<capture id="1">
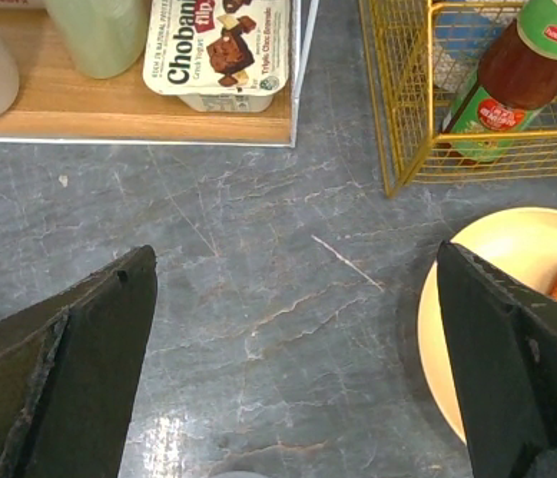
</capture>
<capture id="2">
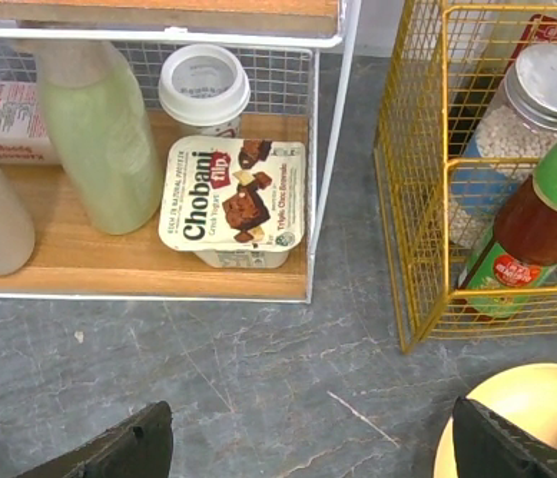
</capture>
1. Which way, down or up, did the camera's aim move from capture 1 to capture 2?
Up.
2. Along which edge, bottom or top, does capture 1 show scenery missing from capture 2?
Bottom.
